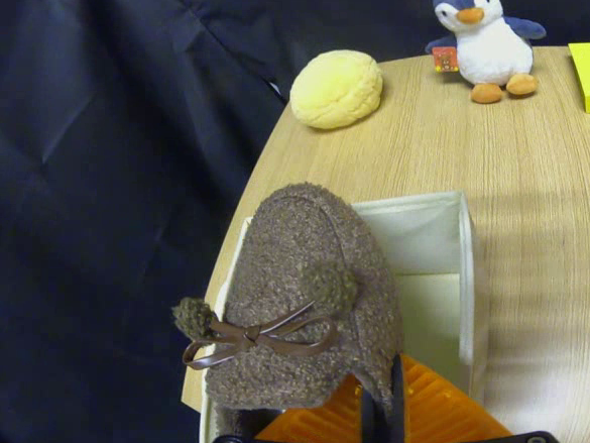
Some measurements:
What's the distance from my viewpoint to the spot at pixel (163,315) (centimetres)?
Depth: 71.2 cm.
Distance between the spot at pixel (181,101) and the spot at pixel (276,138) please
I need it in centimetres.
Best guess: 35.6 cm.
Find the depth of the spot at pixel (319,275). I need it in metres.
It's roughly 0.140 m from the lens.
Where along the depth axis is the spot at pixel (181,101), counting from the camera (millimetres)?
The camera is 801 mm from the spot at pixel (181,101).
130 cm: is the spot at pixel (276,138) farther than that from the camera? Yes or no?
no
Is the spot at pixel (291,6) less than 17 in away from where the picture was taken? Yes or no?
no
